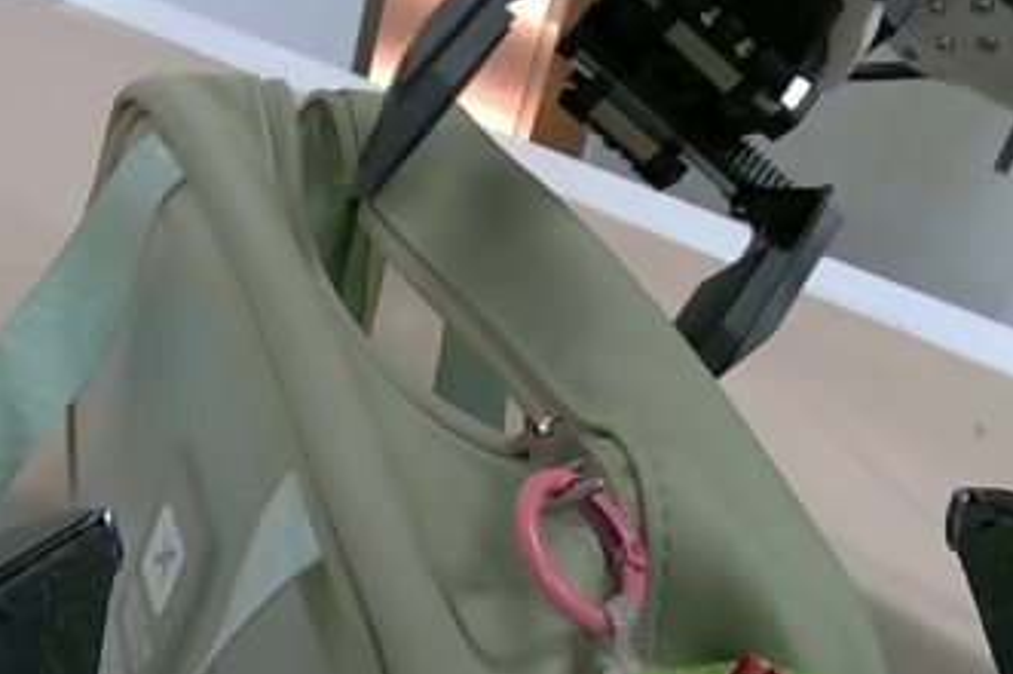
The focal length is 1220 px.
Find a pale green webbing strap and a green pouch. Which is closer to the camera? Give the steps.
Pale green webbing strap: at (19, 387), depth ~ 27.4 cm
Green pouch: at (341, 660), depth ~ 16.9 cm
Depths: 16.9 < 27.4
Answer: green pouch
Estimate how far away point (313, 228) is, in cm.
25.4
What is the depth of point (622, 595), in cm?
16.9
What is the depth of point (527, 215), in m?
0.235
